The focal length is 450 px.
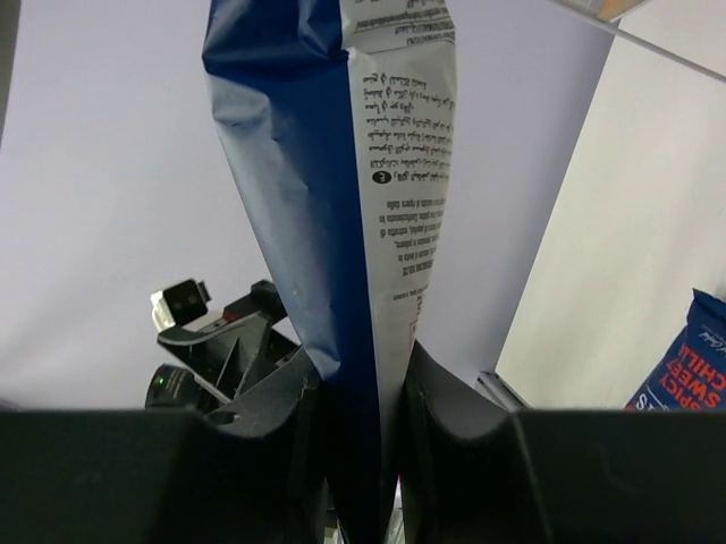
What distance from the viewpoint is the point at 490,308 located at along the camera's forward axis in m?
0.859

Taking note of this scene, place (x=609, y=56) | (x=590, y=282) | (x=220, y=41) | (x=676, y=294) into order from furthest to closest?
(x=609, y=56), (x=590, y=282), (x=676, y=294), (x=220, y=41)

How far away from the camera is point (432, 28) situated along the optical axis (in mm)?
81

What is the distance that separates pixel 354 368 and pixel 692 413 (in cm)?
6.6

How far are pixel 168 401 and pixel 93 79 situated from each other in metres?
0.578

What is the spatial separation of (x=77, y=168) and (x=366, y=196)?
32.89 inches

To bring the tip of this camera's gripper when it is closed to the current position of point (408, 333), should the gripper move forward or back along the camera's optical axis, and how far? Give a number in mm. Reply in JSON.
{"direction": "back", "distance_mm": 53}

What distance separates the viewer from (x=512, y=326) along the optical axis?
0.810 meters

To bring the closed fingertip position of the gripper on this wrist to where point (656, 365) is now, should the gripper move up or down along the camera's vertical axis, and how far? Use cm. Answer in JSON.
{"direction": "down", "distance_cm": 7.0}

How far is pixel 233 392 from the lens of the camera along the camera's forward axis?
0.360 m

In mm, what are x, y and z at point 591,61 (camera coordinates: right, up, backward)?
(405, 389, -793)

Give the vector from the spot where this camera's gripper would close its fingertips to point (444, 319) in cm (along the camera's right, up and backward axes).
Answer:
(14.8, -6.2, -70.3)

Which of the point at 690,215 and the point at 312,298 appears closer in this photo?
the point at 312,298

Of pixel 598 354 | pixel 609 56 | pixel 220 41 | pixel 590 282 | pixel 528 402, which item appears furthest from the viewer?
pixel 609 56

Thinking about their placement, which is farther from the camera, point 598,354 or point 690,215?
point 598,354

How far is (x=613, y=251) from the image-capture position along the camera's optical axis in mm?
598

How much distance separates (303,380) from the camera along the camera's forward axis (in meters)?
0.095

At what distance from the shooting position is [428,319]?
2.784ft

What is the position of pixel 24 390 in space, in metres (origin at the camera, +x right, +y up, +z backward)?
(-0.630, -0.209, -0.806)

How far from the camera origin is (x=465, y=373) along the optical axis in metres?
0.878

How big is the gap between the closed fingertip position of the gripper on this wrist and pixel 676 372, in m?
0.389

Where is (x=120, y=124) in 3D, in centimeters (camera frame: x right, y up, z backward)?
(-41.1, 25.4, -73.2)

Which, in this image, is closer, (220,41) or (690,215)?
(220,41)

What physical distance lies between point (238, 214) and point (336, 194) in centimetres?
74.1

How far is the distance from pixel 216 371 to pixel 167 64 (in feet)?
1.932

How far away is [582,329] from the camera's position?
614 millimetres
